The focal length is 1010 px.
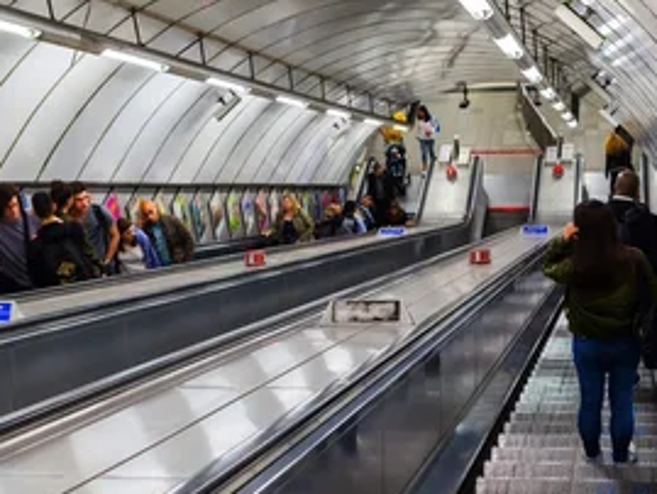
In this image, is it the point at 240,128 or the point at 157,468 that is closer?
the point at 157,468

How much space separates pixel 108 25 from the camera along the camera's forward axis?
16585 millimetres

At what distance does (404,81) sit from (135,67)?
16807 mm

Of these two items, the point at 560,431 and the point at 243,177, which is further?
the point at 243,177

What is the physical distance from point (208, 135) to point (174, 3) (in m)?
7.74

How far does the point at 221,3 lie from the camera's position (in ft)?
58.7

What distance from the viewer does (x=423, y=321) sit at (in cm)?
662

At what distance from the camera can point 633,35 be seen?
13016mm

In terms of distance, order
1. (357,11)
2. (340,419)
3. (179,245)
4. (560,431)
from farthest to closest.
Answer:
(357,11) > (179,245) > (560,431) > (340,419)

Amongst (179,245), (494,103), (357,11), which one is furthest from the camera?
(494,103)

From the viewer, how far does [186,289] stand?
9.95 m

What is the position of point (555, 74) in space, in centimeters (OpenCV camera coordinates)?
(807, -611, 3548)

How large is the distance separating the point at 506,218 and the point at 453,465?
84.6 feet

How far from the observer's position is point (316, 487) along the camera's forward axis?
388cm

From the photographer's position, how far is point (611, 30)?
14.9 metres

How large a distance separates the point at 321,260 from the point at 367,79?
17839mm

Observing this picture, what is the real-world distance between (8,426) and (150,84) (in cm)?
1675

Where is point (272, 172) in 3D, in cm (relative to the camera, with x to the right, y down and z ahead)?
(-164, -221, 3018)

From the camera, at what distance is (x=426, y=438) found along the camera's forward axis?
6.16 metres

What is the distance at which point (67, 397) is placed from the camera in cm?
462

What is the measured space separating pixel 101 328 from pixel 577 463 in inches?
153

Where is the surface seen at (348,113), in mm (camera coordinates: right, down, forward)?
(514, -3372, 25648)

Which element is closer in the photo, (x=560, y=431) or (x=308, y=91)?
(x=560, y=431)
